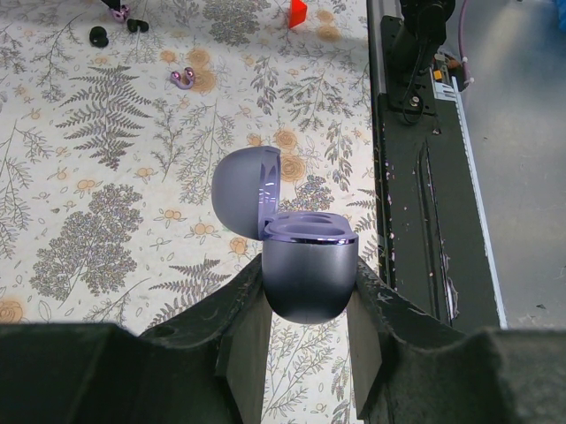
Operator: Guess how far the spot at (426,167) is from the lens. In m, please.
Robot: It's about 0.483 m away.
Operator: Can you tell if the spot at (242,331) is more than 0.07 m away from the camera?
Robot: yes
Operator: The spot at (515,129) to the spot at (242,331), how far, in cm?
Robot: Looks like 59.1 cm.
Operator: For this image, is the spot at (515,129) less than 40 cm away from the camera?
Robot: no
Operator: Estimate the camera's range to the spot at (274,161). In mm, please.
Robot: It's roughly 109 mm from the lens.
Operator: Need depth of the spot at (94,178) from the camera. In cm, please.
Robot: Around 42.2 cm.
